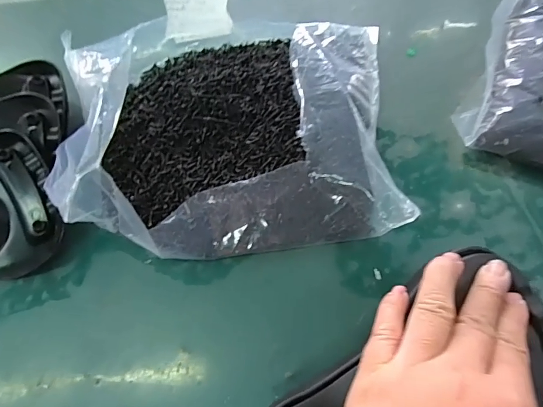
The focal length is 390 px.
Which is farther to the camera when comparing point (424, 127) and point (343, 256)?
point (424, 127)

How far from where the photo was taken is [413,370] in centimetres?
17.5

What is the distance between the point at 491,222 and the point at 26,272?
1.184 ft

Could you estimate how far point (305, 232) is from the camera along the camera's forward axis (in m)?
0.297

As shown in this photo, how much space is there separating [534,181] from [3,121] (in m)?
0.437

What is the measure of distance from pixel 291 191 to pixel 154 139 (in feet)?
0.409

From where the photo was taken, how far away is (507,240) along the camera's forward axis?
0.294m

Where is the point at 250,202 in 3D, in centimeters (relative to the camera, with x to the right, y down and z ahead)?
(-1.6, -0.1, 29.5)

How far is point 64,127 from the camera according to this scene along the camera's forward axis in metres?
0.321

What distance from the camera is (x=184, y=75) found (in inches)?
14.14

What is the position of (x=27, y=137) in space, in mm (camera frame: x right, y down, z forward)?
(-188, -51, 304)

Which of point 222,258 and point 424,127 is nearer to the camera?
point 222,258

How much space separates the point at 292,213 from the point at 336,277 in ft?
0.192

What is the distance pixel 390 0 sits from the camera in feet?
1.308

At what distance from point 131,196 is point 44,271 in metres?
0.086

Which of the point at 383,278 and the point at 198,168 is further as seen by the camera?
the point at 198,168

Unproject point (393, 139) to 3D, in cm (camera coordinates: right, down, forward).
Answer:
(10.6, -5.6, 33.5)

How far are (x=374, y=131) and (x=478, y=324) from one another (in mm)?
177

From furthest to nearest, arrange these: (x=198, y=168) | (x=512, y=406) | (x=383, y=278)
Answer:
(x=198, y=168), (x=383, y=278), (x=512, y=406)

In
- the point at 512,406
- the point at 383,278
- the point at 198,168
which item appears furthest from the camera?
the point at 198,168

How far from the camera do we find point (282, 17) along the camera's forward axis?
1.316 feet

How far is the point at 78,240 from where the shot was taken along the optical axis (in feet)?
1.013

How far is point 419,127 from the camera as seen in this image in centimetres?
33.9
